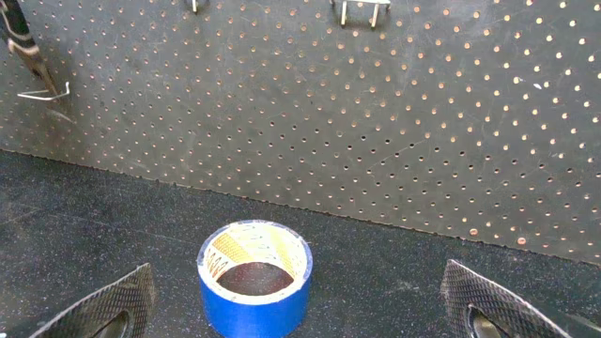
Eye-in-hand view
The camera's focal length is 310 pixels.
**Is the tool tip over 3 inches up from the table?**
yep

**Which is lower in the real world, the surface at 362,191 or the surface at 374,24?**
the surface at 362,191

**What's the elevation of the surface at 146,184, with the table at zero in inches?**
roughly 0.0 inches

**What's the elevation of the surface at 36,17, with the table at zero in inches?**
roughly 7.4 inches

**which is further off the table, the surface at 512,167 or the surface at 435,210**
the surface at 512,167

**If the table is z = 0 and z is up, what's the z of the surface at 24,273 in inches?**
roughly 0.0 inches

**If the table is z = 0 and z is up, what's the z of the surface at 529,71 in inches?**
roughly 7.4 inches

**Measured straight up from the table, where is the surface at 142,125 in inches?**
roughly 2.9 inches

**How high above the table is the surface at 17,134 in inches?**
roughly 1.1 inches

